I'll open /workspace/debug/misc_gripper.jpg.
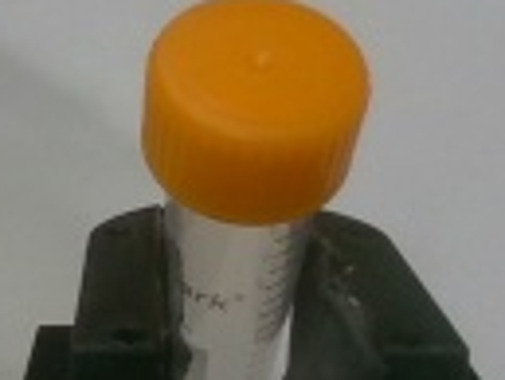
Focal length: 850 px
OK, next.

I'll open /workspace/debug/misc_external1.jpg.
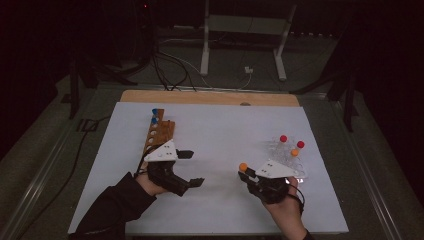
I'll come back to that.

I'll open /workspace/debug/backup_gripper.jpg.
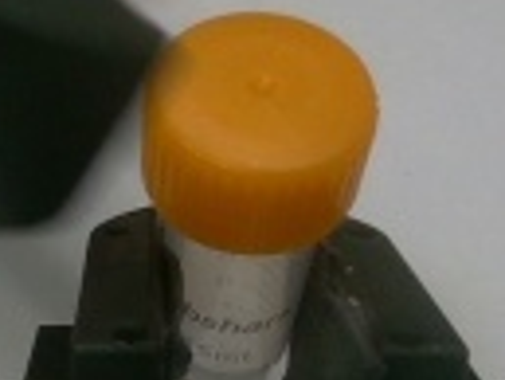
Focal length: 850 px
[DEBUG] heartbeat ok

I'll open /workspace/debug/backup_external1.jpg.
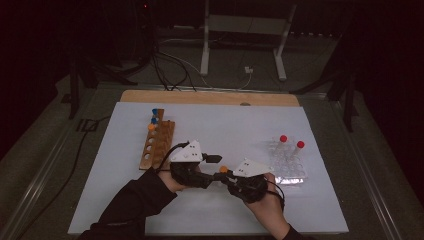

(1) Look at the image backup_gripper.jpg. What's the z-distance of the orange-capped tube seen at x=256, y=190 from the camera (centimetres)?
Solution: 5.9 cm
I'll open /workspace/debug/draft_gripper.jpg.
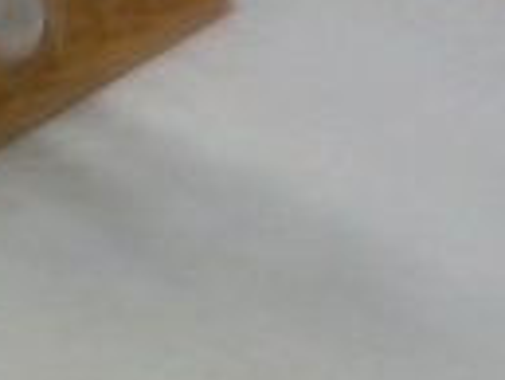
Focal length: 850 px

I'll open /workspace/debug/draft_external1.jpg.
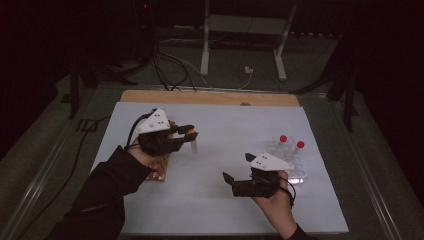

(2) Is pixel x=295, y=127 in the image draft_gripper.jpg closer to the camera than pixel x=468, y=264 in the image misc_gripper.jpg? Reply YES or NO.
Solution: NO
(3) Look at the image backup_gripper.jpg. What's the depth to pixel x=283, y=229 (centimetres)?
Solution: 6.4 cm
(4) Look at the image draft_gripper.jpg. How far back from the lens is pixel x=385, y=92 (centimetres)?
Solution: 38.6 cm
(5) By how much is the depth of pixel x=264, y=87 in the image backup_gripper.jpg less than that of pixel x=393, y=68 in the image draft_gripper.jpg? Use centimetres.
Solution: 33.9 cm
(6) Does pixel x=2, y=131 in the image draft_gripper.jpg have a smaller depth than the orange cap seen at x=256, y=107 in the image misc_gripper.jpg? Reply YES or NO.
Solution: NO
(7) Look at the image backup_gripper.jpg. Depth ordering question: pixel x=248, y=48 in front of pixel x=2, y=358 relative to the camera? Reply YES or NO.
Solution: YES
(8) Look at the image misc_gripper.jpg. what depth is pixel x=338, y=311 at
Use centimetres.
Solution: 8.5 cm
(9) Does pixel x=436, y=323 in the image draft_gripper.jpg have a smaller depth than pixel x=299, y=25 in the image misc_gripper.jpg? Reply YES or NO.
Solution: NO
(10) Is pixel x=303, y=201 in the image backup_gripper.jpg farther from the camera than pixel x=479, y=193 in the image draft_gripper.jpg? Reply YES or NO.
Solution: NO
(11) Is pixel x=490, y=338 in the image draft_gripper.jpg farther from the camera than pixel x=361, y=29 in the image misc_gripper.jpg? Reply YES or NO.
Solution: NO
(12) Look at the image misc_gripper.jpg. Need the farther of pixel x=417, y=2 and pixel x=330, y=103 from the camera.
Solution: pixel x=417, y=2
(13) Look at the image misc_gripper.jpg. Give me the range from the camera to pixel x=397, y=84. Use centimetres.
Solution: 32.6 cm
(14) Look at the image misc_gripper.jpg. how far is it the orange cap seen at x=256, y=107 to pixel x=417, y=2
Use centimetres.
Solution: 31.4 cm
